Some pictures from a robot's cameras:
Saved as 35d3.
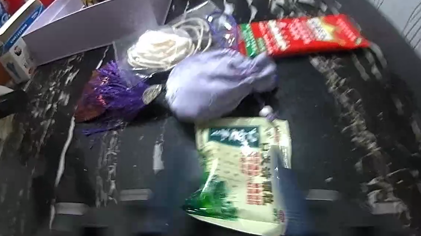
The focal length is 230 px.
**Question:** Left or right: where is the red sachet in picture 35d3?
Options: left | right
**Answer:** right

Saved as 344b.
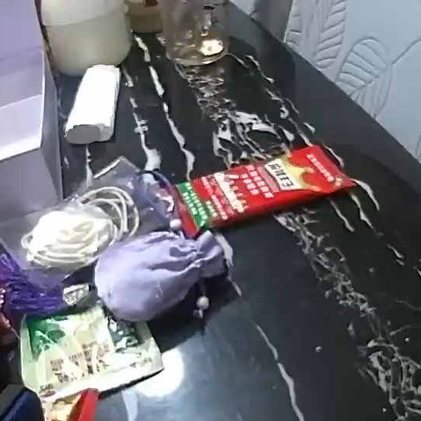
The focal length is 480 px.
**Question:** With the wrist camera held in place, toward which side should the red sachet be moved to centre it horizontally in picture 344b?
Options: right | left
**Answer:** left

